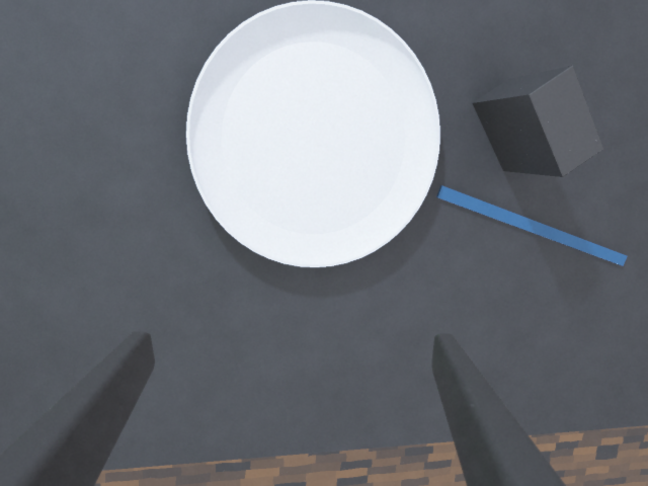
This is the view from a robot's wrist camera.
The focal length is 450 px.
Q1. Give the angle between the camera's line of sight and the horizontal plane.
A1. 72°

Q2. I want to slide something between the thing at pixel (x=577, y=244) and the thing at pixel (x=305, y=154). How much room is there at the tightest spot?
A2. 1.1 inches

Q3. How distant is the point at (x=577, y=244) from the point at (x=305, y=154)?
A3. 14.1 inches

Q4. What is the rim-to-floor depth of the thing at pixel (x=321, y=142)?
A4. 0.7 inches

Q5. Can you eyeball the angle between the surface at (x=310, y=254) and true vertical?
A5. 60°

